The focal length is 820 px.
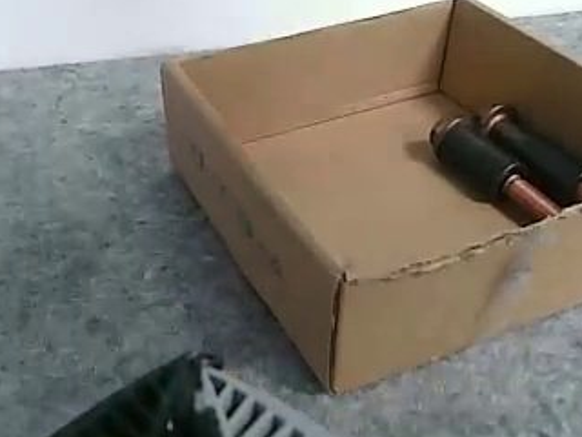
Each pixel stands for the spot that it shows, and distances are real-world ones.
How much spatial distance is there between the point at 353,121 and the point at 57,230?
0.483 feet

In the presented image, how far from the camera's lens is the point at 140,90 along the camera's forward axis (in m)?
0.419

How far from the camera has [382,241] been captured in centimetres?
31.8

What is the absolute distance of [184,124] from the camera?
32.7cm

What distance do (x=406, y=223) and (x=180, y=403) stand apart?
21.9 cm

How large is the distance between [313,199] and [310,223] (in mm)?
16

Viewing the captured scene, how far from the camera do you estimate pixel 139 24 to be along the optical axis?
443 millimetres

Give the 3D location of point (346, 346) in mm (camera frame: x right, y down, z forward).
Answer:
(17, 38, 245)

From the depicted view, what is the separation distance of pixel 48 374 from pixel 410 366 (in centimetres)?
11.9

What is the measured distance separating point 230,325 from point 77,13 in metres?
0.227

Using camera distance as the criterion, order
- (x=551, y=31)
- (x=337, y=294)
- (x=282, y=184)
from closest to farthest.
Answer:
(x=337, y=294)
(x=282, y=184)
(x=551, y=31)

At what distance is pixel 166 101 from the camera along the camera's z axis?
1.124ft

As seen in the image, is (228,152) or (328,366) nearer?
(328,366)

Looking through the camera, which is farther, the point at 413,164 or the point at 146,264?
the point at 413,164

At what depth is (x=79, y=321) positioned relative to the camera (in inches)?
11.22

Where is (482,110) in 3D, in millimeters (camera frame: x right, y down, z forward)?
(83, -47, 365)

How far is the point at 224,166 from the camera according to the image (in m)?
0.291

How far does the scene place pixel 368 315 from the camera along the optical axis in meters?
0.239

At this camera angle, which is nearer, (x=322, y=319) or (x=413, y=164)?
(x=322, y=319)

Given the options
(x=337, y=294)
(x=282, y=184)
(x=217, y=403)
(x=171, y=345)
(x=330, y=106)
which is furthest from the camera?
(x=330, y=106)

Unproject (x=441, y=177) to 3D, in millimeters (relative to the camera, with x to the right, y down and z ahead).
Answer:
(63, -17, 353)

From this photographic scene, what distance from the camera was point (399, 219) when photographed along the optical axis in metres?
0.329

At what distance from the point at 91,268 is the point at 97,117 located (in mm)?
114
